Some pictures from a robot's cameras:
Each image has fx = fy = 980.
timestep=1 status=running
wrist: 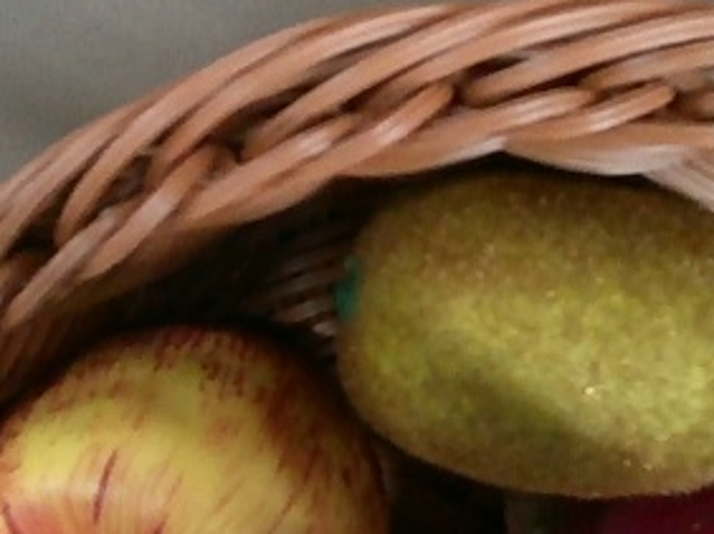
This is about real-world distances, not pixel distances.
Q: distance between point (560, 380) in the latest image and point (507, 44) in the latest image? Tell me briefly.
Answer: roughly 42 millimeters
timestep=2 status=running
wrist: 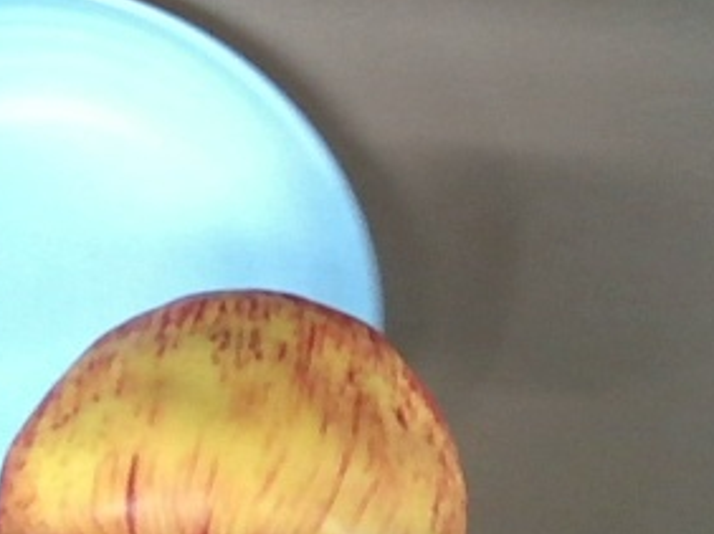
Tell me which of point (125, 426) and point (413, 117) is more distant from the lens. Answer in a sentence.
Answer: The more distant is point (413, 117).
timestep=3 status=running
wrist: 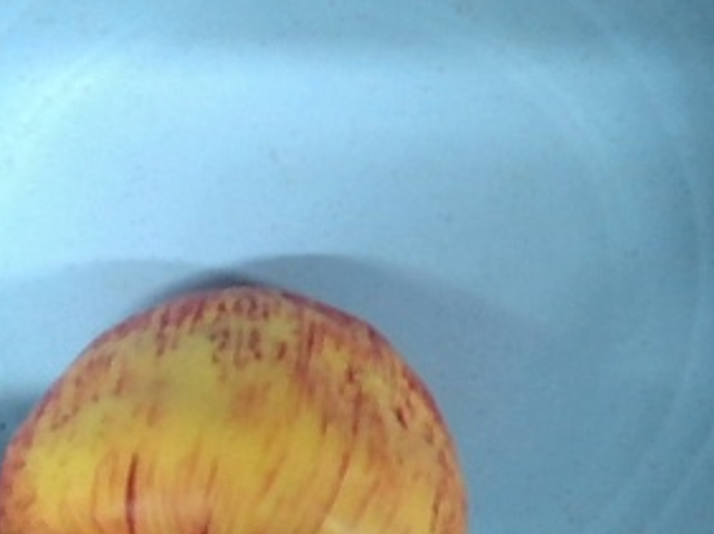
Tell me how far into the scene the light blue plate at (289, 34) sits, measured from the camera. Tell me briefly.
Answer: 155 millimeters, roughly.
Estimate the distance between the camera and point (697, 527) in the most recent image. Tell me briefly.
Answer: 184 millimeters or so.
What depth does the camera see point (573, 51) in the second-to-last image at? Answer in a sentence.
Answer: It's 276 millimeters away.
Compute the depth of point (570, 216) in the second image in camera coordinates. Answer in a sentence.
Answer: It's roughly 294 millimeters from the lens.
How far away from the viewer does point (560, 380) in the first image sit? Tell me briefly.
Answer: Roughly 125 millimeters from the viewpoint.
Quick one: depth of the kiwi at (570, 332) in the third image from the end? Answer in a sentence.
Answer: The camera is 125 millimeters from the kiwi at (570, 332) in the third image from the end.
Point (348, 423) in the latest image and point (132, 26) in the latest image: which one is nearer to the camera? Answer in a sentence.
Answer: It's point (348, 423) in the latest image.
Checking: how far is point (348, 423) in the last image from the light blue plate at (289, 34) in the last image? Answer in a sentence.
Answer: It comes to 65 millimeters.
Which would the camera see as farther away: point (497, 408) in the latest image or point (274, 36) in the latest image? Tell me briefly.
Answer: Point (497, 408) in the latest image, I'd say.
